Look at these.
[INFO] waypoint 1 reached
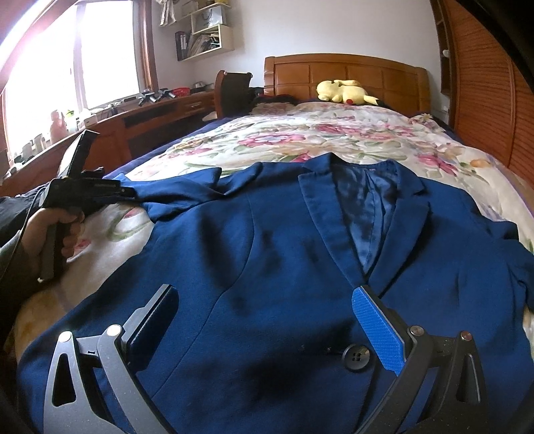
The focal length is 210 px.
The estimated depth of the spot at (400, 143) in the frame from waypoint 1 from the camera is 0.510 m.
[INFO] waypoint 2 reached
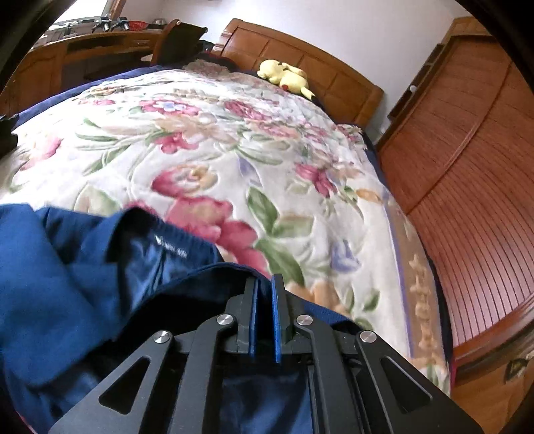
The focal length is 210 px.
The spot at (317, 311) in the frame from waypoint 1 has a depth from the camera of 0.130 m.
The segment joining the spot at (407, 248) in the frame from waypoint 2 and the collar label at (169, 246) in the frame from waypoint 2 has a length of 0.513 m.
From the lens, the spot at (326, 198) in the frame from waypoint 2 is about 0.501 m away.
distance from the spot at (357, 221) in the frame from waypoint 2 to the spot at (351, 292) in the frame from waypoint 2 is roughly 0.209 m
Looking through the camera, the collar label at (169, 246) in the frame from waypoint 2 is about 0.228 m away.
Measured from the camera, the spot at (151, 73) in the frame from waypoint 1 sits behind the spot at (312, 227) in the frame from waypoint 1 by 1.007 m.
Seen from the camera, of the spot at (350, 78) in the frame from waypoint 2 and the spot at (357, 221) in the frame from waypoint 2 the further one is the spot at (350, 78) in the frame from waypoint 2.
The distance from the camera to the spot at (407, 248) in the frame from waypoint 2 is 0.428 m.
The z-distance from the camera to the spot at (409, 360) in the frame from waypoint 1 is 0.046 m.
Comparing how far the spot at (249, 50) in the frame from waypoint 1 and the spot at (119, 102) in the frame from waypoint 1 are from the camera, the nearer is the spot at (119, 102) in the frame from waypoint 1.
